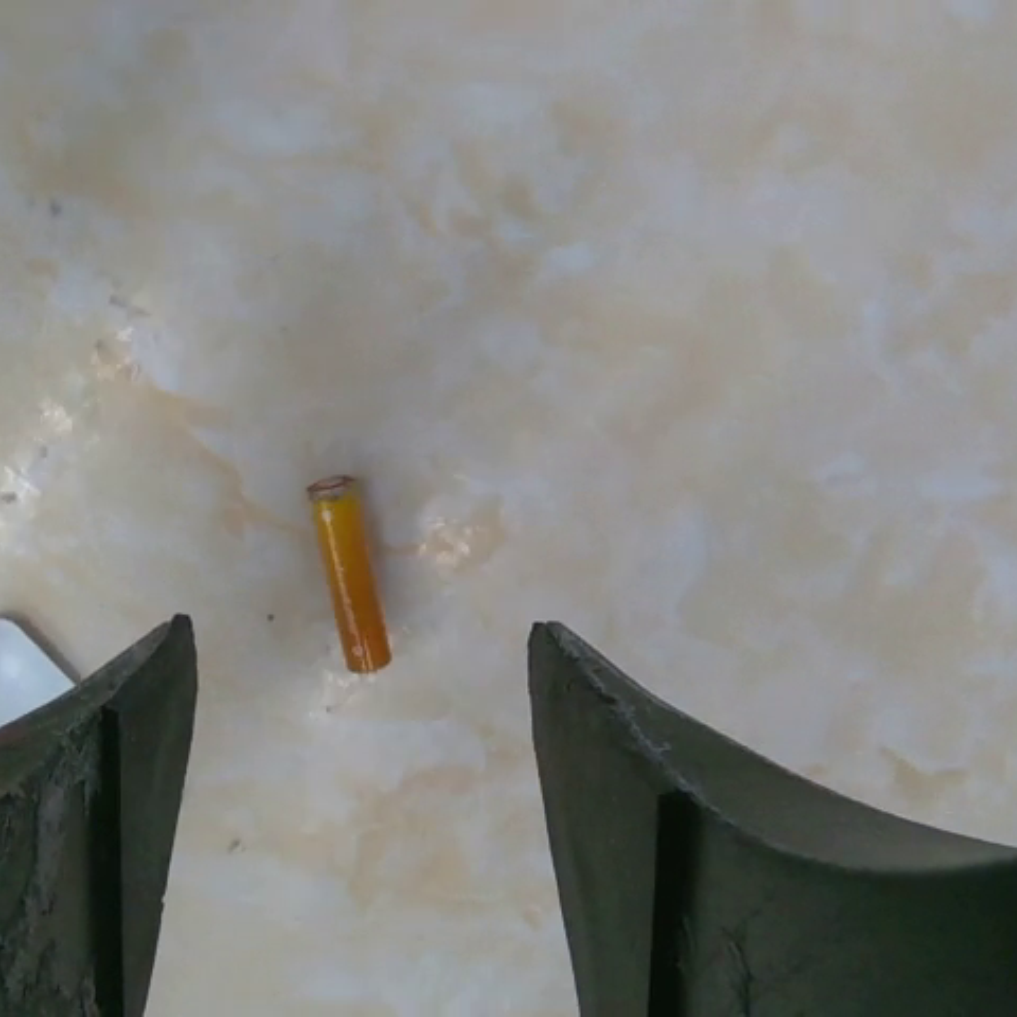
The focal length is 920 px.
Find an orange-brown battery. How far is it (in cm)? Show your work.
Pixel: (337, 518)
Edge pixels: (331, 477), (368, 673)
Span in the image = √((368 − 331)² + (673 − 477)²) = 199 px
Physical span ≈ 4.4 cm
Depth = focal length × physical span / span in the image = 920 × 4.4 / 199 = 20.3 cm
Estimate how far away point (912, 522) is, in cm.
22.5
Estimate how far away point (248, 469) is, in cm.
20.0
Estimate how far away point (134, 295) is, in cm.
19.0
